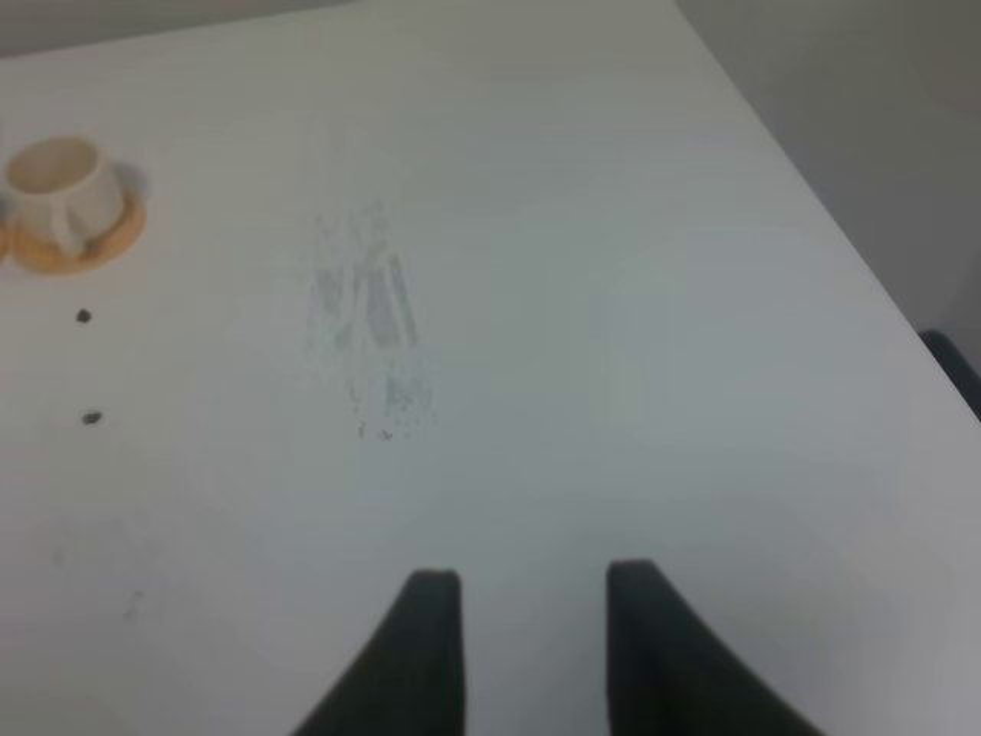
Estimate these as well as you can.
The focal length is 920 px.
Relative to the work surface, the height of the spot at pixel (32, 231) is 20 millimetres.
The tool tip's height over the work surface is 241 millimetres.
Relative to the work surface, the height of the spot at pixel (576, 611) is 0 millimetres.
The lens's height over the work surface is 353 millimetres.
